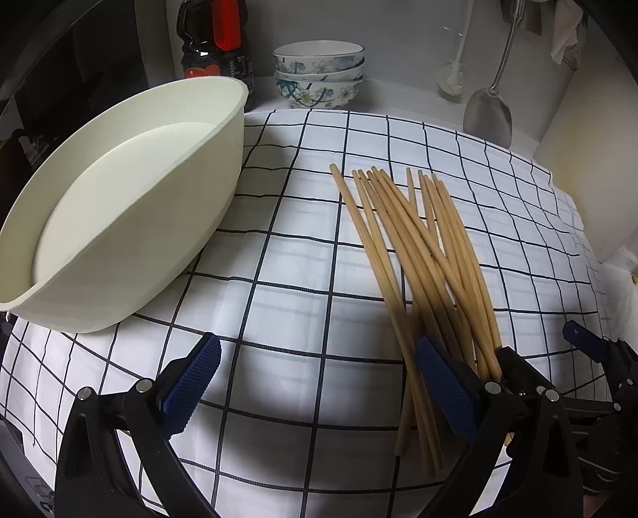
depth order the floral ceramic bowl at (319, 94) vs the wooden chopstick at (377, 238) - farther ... floral ceramic bowl
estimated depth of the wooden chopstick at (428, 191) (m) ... 0.207
